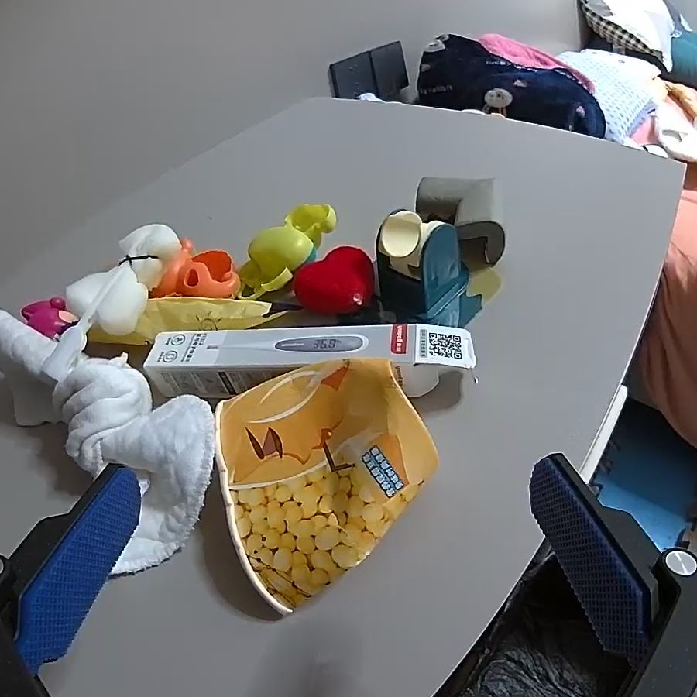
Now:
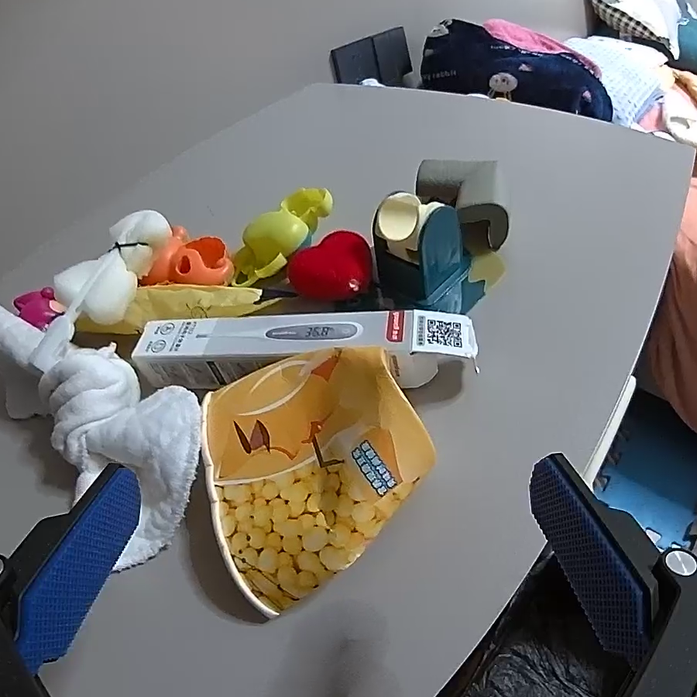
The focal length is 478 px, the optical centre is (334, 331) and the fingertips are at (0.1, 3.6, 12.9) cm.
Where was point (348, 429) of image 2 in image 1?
[357, 436]
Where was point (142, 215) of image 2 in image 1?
[152, 229]
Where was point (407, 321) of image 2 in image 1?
[410, 334]
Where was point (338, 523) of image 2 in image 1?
[349, 524]
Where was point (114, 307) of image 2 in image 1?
[126, 318]
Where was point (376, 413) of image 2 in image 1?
[384, 420]
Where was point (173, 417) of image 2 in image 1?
[187, 425]
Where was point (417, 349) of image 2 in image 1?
[419, 361]
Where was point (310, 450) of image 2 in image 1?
[321, 455]
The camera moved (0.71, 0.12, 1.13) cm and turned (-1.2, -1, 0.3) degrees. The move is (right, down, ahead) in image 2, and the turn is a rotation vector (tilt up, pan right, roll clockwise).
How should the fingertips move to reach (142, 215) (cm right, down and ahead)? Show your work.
In image 1: (152, 229)
Lens distortion: too large to triangulate
Depth ≈ 25.8 cm
Right of the camera ≈ -11.2 cm
Down from the camera ≈ -6.8 cm
Offset = (right, down, depth) - fingertips = (-11.2, -6.8, 25.8) - (0.1, 3.6, 12.9) = (-11.3, -10.4, 12.9) cm
Between the fingers? no
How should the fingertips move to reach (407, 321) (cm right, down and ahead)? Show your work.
In image 1: (410, 334)
Lens distortion: small
Without the rotation = (410, 334) rotated by (1.2, 1, -0.3) degrees = (419, 324)
Disparity in x = 419 - 407 = 12 px
Pixels from centre = 419 - 334 = 85 px
Depth = (focal length × move right - pixels from centre × move ahead) / disparity = (478 × 0.71 - 85 × 1.13) / 12 = (339.38 - 96.05) / 12 = 243.33 / 12 = 20.3 cm
Right of the camera = (x - centre x) × depth / focal length = (407 - 334) × 20.3 / 478 = 3.1 cm
Down from the camera = (y - centre y) × depth / focal length = (321 - 331) × 20.3 / 478 = -0.4 cm
Offset = (right, down, depth) - fingertips = (3.1, -0.4, 20.3) - (0.1, 3.6, 12.9) = (3.0, -4.0, 7.4) cm
Between the fingers? no
